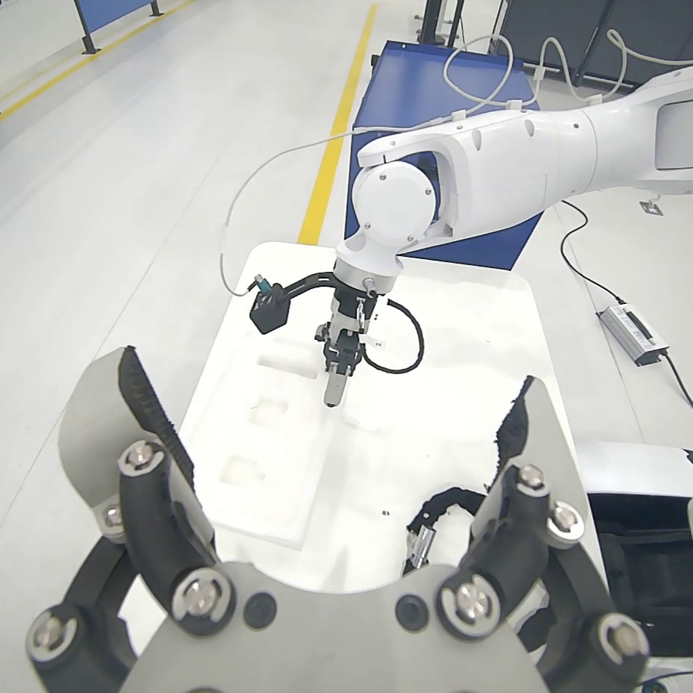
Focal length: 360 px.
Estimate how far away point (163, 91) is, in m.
2.65
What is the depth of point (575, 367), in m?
1.39
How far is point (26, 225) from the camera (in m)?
1.70
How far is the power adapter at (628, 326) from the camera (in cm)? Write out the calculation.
Real size ~ 28.5 cm
Opposite edges: (611, 305), (657, 361)
Apparent size = sqrt((657 - 611)**2 + (361 - 305)**2) = 72 px
Distance from the camera = focal length * real size / apparent size = 360 * 28.5 / 72 = 142.5 cm
